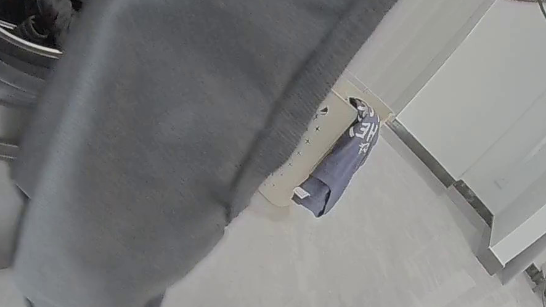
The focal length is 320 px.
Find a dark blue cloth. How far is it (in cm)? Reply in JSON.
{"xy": [333, 174], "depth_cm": 70.9}
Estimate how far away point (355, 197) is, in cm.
123.5
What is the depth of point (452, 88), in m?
2.201
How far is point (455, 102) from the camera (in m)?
2.212
